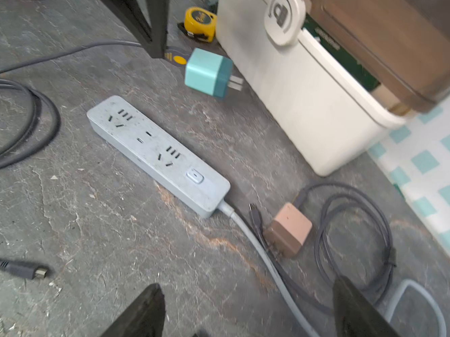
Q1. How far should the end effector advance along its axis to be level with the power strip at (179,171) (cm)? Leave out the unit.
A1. 16.0

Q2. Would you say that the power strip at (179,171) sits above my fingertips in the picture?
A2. yes

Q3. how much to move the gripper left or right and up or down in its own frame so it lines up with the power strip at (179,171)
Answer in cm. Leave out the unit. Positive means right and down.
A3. [-7.2, 2.2]

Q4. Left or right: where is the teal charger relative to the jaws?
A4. left

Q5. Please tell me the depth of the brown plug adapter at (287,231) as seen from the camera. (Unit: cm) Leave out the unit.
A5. 25.4

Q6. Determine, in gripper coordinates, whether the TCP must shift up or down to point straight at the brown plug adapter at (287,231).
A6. down

